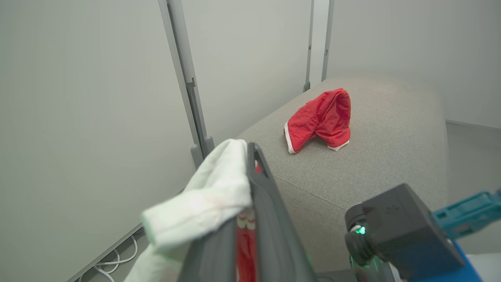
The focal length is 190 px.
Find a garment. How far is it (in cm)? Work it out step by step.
Location: (321, 118)
Endpoints: (285, 123), (349, 119)
Size in pixels = √((349 - 285)² + (123 - 119)²) = 64 px
True size ≈ 16.4 cm
Distance = focal length × true size / size in pixels = 190 × 16.4 / 64 = 48.7 cm
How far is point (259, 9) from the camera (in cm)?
88.7
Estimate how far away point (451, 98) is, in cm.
105.0
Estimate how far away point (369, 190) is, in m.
0.373
